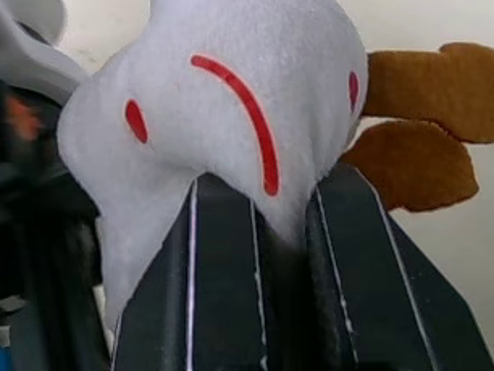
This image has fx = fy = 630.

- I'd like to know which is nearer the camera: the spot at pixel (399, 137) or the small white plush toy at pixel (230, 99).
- the small white plush toy at pixel (230, 99)
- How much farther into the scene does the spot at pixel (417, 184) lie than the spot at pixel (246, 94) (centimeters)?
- Something like 4.6cm.
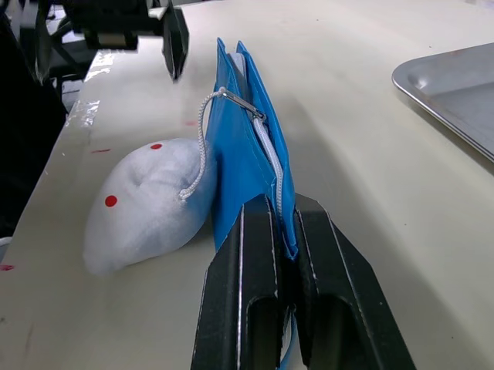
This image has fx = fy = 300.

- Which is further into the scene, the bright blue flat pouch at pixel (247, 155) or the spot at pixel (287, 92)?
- That's the spot at pixel (287, 92).
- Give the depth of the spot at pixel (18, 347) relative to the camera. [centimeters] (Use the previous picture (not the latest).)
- Maybe 12.5cm.
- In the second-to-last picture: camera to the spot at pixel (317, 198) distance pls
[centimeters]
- The depth is 7.8cm.
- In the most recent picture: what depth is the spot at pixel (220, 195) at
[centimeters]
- 16.2cm or so.
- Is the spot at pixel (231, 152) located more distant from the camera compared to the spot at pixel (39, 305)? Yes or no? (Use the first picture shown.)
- No
